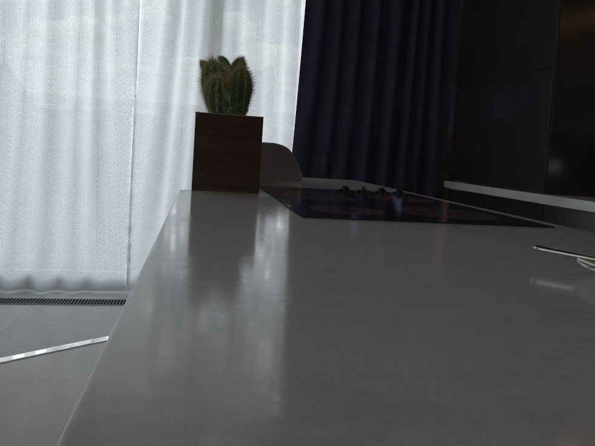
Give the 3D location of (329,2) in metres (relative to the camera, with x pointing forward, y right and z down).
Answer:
(3.09, 0.19, -1.31)

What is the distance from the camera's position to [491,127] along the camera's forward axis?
9.20 ft

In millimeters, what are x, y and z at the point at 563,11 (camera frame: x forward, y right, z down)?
(2275, 1164, -922)

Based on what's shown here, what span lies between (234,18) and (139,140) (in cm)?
89

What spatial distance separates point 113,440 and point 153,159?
298 centimetres

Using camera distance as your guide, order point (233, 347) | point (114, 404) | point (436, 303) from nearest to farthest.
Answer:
point (114, 404)
point (233, 347)
point (436, 303)

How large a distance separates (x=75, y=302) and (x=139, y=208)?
607 millimetres

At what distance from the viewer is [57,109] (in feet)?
9.60

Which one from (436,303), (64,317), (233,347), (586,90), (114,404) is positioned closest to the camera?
(114,404)

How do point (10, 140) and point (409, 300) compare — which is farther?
point (10, 140)

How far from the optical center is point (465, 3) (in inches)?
122

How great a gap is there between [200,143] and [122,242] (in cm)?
190

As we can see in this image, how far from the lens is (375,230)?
86cm

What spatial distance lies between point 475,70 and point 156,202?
1.96 meters

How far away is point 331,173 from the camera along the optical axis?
3223 mm

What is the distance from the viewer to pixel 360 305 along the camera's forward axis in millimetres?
426

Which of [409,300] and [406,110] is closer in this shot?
[409,300]

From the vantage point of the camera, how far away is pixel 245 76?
59.4 inches

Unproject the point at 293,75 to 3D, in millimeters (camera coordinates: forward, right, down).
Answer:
(3094, -22, -867)

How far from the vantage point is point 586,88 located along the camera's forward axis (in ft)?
7.69

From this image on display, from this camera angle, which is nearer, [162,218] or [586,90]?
[586,90]

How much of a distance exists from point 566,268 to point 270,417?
517 mm

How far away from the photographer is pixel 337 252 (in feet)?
2.11
